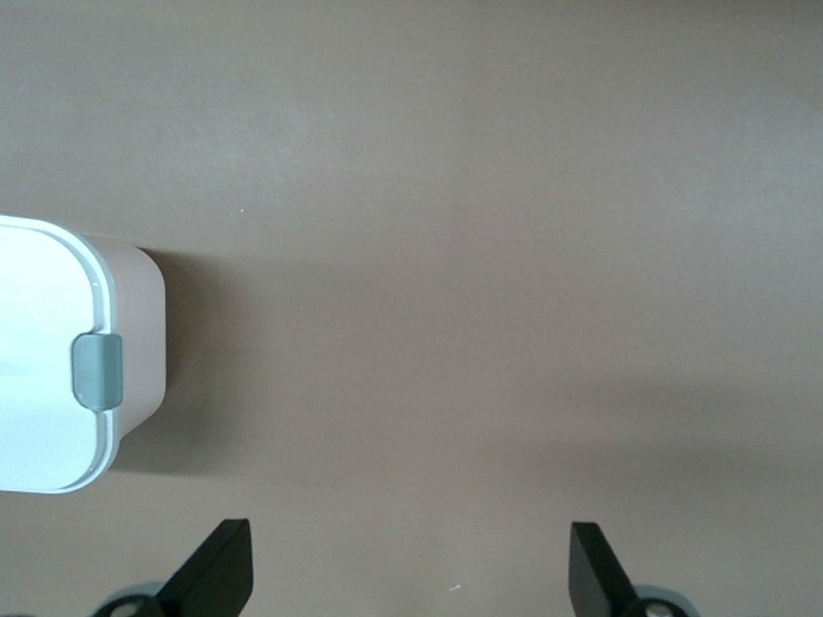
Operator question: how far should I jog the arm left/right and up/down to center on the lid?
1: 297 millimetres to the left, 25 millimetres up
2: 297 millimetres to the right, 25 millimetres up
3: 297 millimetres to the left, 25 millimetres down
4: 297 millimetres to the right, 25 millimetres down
1
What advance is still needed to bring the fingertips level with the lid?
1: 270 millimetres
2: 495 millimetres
1
